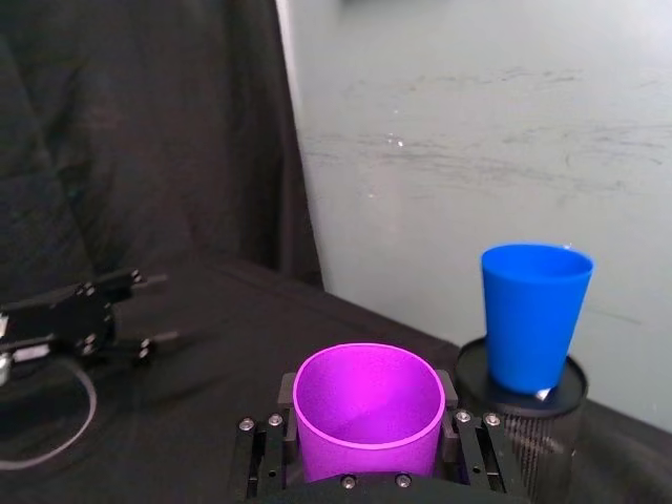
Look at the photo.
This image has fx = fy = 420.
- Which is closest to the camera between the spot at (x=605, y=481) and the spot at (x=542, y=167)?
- The spot at (x=605, y=481) is nearer.
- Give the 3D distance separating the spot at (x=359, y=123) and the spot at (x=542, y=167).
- Around 15.0 inches.
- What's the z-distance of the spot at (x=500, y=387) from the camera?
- I'd say 10.5 inches.
